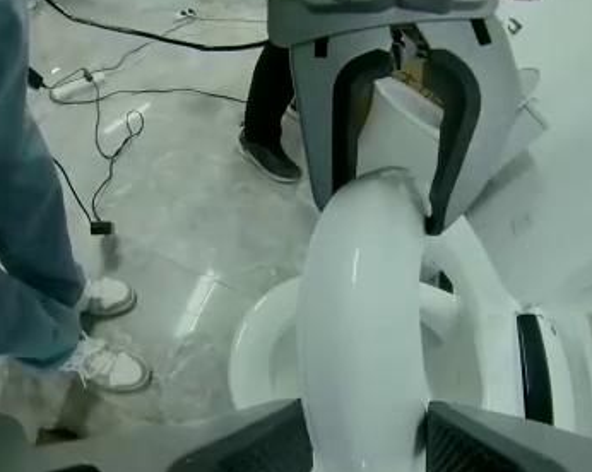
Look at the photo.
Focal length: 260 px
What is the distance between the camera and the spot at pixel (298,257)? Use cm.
90.9 centimeters
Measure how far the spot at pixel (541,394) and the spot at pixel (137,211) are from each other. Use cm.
113.9 centimeters
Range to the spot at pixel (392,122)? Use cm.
99.5 centimeters
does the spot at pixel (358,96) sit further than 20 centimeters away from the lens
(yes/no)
no
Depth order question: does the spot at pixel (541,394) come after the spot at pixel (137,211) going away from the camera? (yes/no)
no
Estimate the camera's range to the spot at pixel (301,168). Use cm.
118.6 centimeters
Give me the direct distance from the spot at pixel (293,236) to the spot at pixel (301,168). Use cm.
38.5 centimeters
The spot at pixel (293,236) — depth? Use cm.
95.2 centimeters
